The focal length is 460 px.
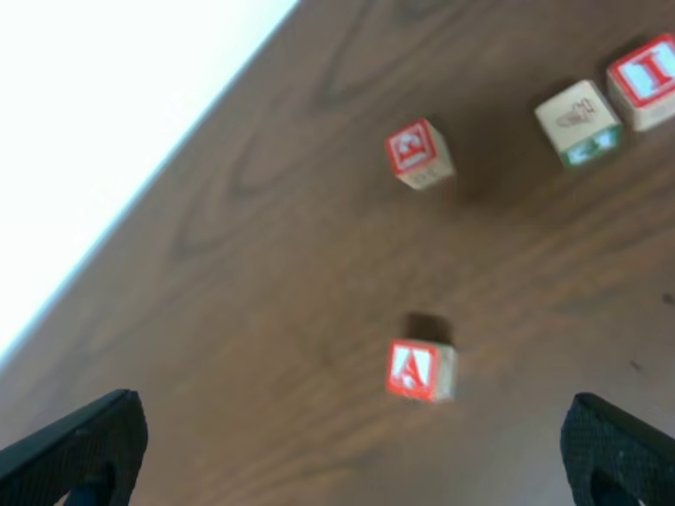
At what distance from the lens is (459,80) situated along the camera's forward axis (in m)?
0.31

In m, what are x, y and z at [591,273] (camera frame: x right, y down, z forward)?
(0.140, 0.011, 0.247)

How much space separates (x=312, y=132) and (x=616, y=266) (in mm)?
240

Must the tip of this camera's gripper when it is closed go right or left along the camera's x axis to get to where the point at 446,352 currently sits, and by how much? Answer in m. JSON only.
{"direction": "right", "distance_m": 0.063}

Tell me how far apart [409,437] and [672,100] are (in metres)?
0.24

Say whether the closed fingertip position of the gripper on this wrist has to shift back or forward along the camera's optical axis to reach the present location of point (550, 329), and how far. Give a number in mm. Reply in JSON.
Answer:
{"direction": "forward", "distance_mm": 158}

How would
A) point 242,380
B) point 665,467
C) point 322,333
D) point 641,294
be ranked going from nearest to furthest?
point 665,467 → point 641,294 → point 322,333 → point 242,380

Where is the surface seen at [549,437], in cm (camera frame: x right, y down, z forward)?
(11.6, 10.1, 24.5)

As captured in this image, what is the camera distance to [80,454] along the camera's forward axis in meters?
0.07

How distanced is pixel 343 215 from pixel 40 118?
0.30 meters

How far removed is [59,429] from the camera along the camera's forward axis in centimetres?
7.4

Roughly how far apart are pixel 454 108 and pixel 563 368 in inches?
7.01

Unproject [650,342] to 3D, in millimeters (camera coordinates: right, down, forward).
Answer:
(160, 45, 227)

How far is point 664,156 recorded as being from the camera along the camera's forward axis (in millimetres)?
236

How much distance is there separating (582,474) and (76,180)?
527 millimetres

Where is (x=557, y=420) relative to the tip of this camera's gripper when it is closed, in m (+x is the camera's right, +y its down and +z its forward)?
(0.118, 0.058, 0.149)

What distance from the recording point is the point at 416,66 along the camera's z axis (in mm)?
329

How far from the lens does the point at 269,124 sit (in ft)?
1.32

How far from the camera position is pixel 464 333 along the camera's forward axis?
279 millimetres

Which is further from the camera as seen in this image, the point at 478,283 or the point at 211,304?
the point at 211,304

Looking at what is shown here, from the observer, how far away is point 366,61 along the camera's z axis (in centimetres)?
35.5

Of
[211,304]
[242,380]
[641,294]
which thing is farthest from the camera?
[211,304]

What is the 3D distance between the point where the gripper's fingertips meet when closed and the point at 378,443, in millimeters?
224

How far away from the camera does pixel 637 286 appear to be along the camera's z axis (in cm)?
23.4

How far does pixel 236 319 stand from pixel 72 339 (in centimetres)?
25.6

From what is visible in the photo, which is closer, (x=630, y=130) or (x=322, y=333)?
(x=630, y=130)

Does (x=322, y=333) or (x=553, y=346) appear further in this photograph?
(x=322, y=333)
